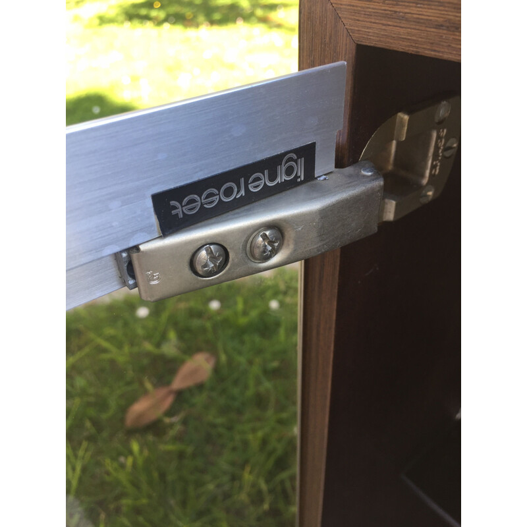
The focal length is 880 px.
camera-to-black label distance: 217 millimetres.
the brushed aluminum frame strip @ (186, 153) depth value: 205 millimetres.
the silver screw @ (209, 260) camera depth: 220 millimetres.
